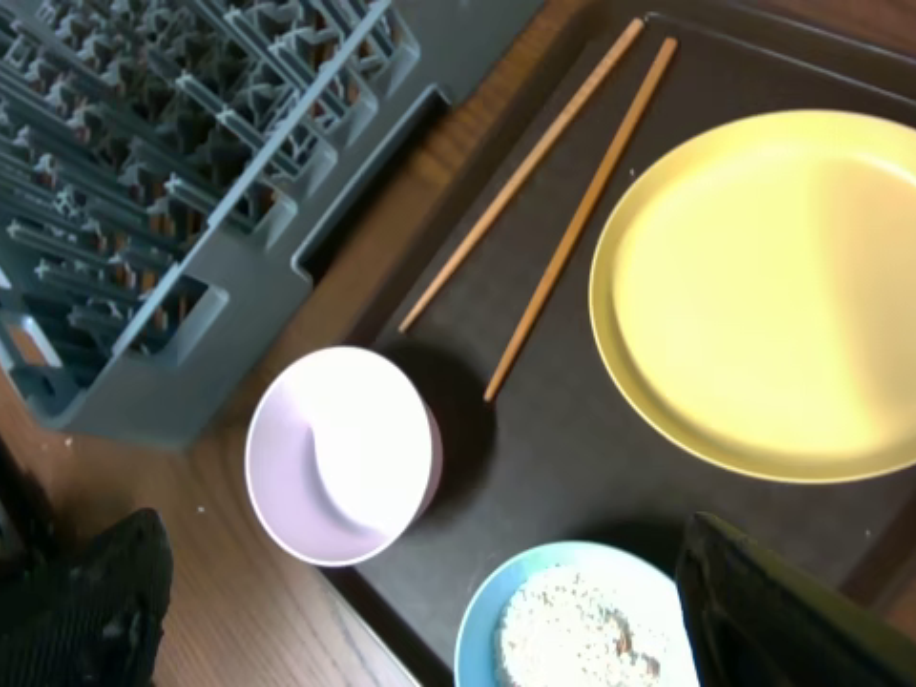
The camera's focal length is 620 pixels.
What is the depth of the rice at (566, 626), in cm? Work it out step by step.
Actual size ≈ 7.1 cm
Edges: (499, 626), (645, 626)
Size in the image = 645 − 499 = 146 px
Depth = focal length × actual size ÷ size in the image = 620 × 7.1 ÷ 146 = 30.2 cm
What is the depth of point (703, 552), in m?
0.091
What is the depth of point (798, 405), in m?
0.295
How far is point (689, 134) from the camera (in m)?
0.347
